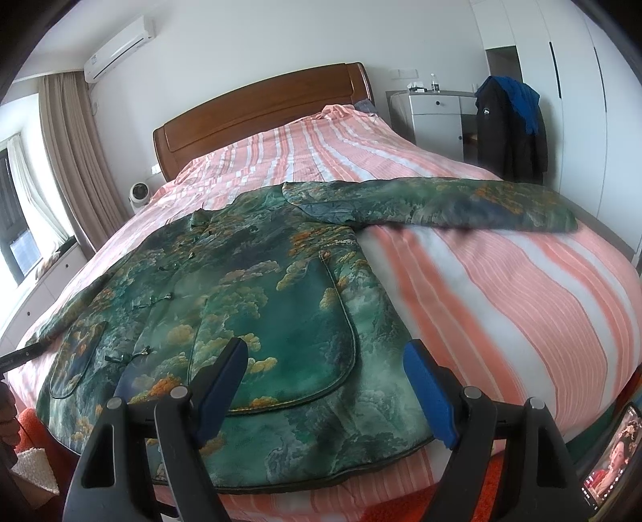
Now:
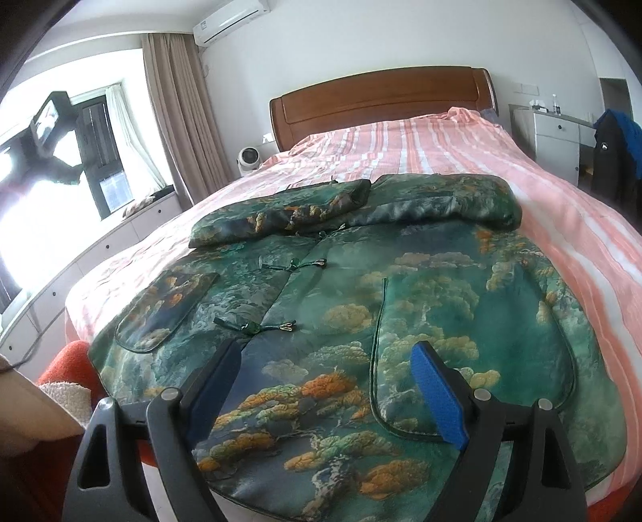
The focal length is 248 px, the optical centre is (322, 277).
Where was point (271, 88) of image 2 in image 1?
[154, 118]
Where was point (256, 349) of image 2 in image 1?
[128, 372]
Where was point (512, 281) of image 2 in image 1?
[303, 277]
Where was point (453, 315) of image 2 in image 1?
[244, 318]
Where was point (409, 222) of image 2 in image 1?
[243, 240]
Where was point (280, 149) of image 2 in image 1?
[166, 180]
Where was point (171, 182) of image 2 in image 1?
[73, 232]
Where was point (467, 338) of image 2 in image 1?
[252, 335]
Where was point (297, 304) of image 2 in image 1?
[151, 333]
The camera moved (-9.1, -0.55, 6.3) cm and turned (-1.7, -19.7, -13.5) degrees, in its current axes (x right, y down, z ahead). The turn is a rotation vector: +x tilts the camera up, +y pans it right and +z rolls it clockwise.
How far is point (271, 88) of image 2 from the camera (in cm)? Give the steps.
Match in image 1: (154, 118)
Lens distortion: too large to triangulate
Estimated depth ~ 167.2 cm
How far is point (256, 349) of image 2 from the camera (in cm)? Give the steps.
Match in image 1: (128, 372)
Lens distortion: too large to triangulate
Estimated depth ~ 17.8 cm
